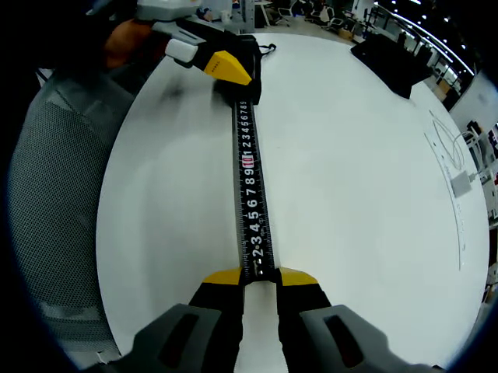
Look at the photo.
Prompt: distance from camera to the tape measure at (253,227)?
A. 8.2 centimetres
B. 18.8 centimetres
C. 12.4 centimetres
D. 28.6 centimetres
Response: C

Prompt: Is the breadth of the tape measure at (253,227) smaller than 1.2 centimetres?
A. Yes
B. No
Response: B

